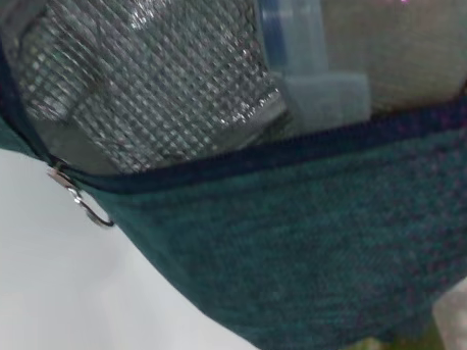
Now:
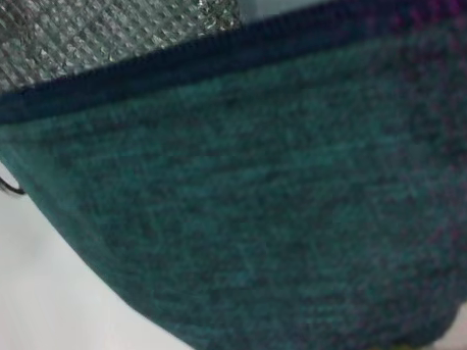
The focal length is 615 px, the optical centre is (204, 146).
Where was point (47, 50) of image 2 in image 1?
[120, 100]
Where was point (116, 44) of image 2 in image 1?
[176, 92]
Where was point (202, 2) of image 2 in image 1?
[246, 52]
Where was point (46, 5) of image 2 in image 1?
[118, 65]
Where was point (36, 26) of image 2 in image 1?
[111, 82]
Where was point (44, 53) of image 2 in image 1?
[118, 103]
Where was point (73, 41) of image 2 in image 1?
[141, 92]
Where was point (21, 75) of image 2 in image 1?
[101, 122]
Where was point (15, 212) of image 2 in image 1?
[98, 232]
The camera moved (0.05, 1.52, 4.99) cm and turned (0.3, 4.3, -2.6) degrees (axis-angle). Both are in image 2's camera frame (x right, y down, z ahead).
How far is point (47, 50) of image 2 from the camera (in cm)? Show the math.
In image 1: (120, 100)
Lens distortion: small
Corrected for the turn = (120, 100) rotated by (-0.3, -4.3, 2.6) degrees = (75, 98)
Disparity in y = 98 − 50 = 48 px
Pixels from centre = 98 − 146 = -48 px
Depth = (focal length × move down − pixels from centre × move ahead) / disparity = (615 × 1.52 − (-48) × 4.99) / 48 = (934.8 − (-239.52)) / 48 = 1174.32 / 48 = 24.5 cm
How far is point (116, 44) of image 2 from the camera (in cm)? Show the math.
In image 1: (176, 92)
Lens distortion: small
Corrected for the turn = (176, 92) rotated by (-0.3, -4.3, 2.6) degrees = (132, 93)
Disparity in y = 93 − 44 = 49 px
Pixels from centre = 93 − 146 = -53 px
Depth = (focal length × move down − pixels from centre × move ahead) / disparity = (615 × 1.52 − (-53) × 4.99) / 49 = (934.8 − (-264.47)) / 49 = 1199.27 / 49 = 24.5 cm
